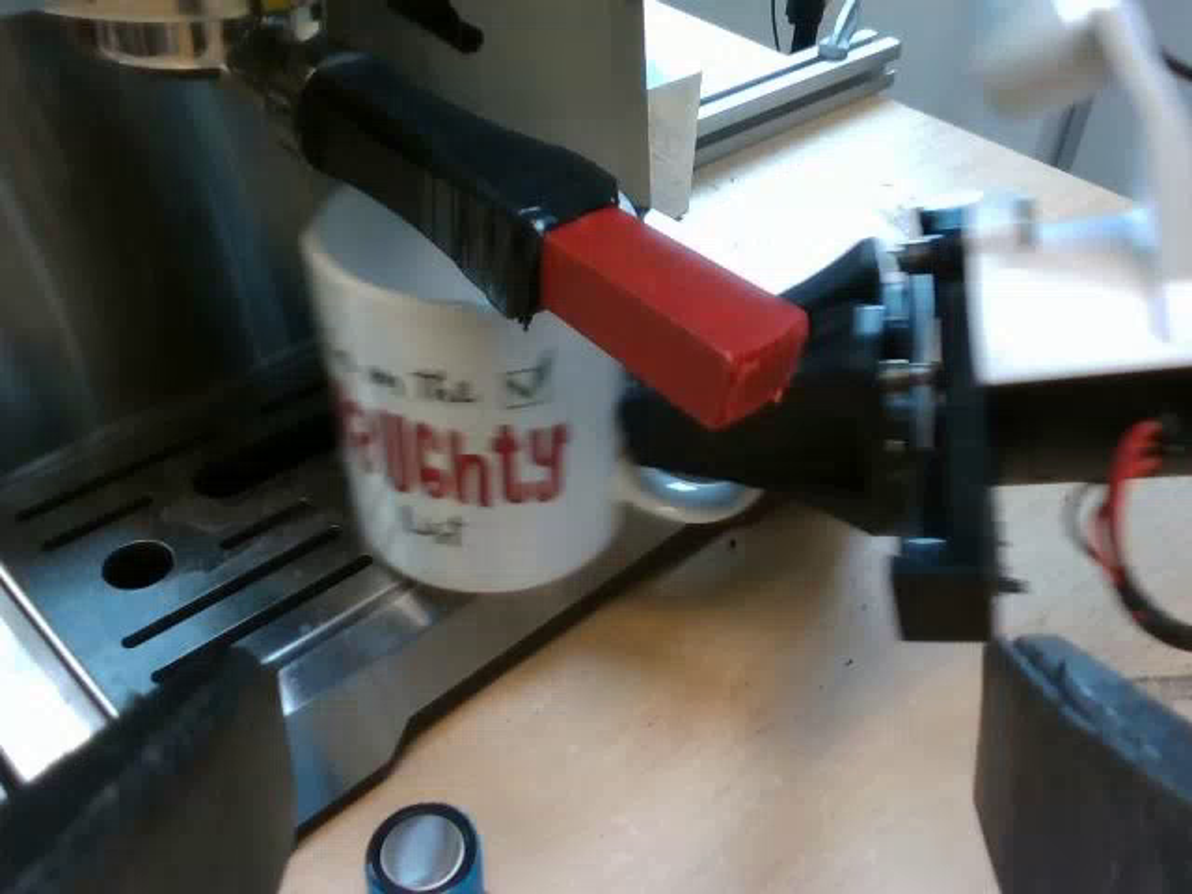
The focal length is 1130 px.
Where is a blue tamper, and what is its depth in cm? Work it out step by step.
Pixel: (425, 853)
Opposite edges: (367, 848), (479, 848)
Apparent span = 479 - 367 = 112 px
Physical span: about 2.4 cm
Depth = focal length * physical span / apparent span = 1130 * 2.4 / 112 = 24.2 cm
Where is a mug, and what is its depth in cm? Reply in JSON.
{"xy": [475, 447], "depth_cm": 27.9}
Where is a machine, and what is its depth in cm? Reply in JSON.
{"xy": [131, 224], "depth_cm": 32.9}
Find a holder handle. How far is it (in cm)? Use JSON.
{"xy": [447, 179], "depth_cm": 20.8}
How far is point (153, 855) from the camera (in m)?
0.090
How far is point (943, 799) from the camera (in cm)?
34.3
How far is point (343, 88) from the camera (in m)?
0.227
